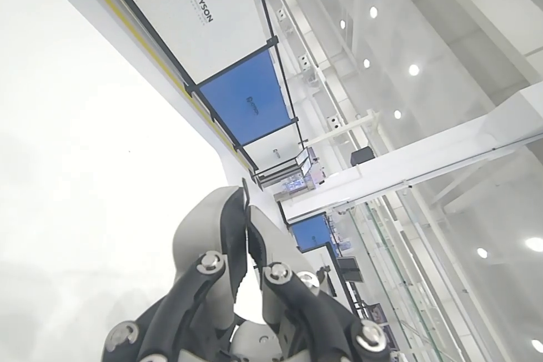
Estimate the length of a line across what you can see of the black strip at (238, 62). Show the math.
Real size ~ 75.3 cm
Opposite edges: (200, 87), (277, 38)
Size in pixels = sqrt((277 - 200)**2 + (87 - 38)**2) = 91 px
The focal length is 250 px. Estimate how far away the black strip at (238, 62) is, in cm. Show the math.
Depth = focal length * real size / size in pixels = 250 * 75.3 / 91 = 206.9 cm
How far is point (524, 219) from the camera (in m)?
2.651
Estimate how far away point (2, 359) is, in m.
0.161
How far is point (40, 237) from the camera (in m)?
0.207
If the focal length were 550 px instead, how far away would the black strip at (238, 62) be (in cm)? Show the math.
Depth = focal length * real size / size in pixels = 550 * 75.3 / 91 = 455.1 cm
